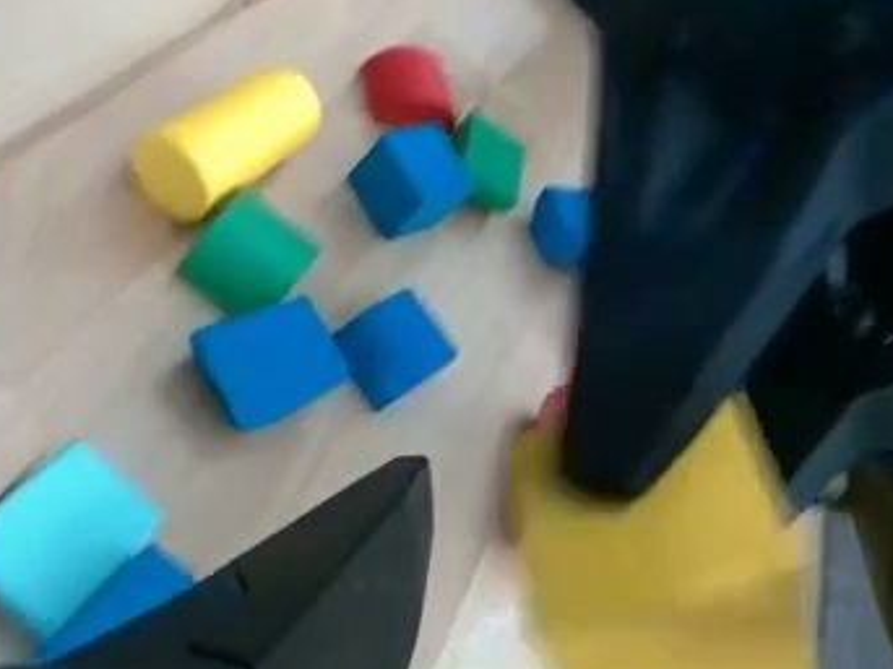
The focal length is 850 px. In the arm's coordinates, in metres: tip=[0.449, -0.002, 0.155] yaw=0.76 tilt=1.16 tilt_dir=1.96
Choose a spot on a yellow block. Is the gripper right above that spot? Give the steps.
Yellow block: pixel (670, 607)
Going straight down, the gripper lands at: (635, 482)
Offset right in the picture ≈ -0.002 m
Offset up in the picture ≈ -0.019 m
Picture right, in the arm's axes = (cos(yaw), sin(yaw)) = (cos(0.76), sin(0.76)) = (0.725, 0.689)
Picture up, in the arm's axes = (-sin(yaw), cos(yaw)) = (-0.689, 0.725)
Move = offset right × picture right + offset up × picture up = -0.002 × (0.725, 0.689) + (-0.019) × (-0.689, 0.725) = (0.012, -0.015) m
Target = tip + move = (0.449, -0.002) + (0.012, -0.015) = (0.461, -0.017) m
Length of the move = √(0.012² + (-0.015)²) = 0.019 m
Lined up (within 0.02 m)? 0.019 < 0.02, so yes
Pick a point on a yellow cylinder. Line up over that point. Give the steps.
Yellow cylinder: pixel (219, 144)
Going straight down, the gripper lands at: (635, 482)
Offset right in the picture ≈ -0.044 m
Offset up in the picture ≈ 0.152 m
Picture right, in the arm's axes = (cos(yaw), sin(yaw)) = (cos(0.76), sin(0.76)) = (0.725, 0.689)
Picture up, in the arm's axes = (-sin(yaw), cos(yaw)) = (-0.689, 0.725)
Move = offset right × picture right + offset up × picture up = -0.044 × (0.725, 0.689) + 0.152 × (-0.689, 0.725) = (-0.137, 0.080) m
Target = tip + move = (0.449, -0.002) + (-0.137, 0.080) = (0.312, 0.078) m
Length of the move = √((-0.137)² + 0.080²) = 0.159 m
Lined up before the move (within 0.02 m)? 0.159 ≥ 0.02, so no
